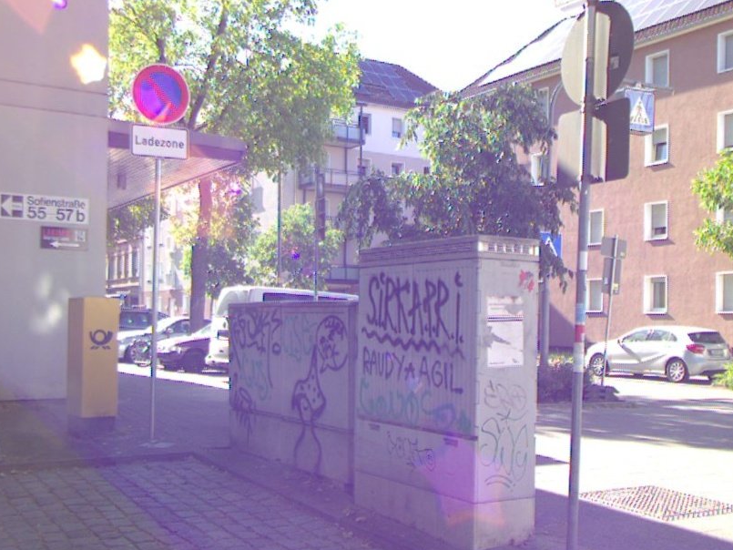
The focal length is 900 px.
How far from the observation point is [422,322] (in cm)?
585

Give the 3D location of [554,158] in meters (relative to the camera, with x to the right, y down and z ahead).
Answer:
(1.16, -0.68, 5.57)

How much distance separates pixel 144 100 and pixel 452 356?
503 cm

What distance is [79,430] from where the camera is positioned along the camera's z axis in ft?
29.8

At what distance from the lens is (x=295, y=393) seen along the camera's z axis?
7.58 meters

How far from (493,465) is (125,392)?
8.44m

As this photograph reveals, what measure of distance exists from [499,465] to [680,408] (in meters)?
9.35

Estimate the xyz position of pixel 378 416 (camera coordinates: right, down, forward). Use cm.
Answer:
(8, 96, 630)

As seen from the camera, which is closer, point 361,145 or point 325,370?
point 325,370

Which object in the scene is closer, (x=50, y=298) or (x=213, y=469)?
(x=213, y=469)

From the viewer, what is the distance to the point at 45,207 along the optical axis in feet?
38.2

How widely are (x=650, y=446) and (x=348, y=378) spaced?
407 cm

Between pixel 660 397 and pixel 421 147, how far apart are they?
20.8ft

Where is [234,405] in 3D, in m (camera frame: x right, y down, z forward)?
(-1.30, 1.25, 8.81)

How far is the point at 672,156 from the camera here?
3437 centimetres

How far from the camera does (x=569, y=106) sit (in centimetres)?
543

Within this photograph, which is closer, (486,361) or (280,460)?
(486,361)

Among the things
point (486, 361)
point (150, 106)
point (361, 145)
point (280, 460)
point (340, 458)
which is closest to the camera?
point (486, 361)

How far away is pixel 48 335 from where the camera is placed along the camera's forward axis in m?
11.6

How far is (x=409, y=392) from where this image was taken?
19.5 feet

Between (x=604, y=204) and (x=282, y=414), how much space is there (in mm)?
31455

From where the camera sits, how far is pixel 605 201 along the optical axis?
37.2 m

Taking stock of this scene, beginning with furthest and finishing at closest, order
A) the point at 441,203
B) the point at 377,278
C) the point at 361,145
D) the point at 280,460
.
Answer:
the point at 361,145 > the point at 441,203 > the point at 280,460 > the point at 377,278
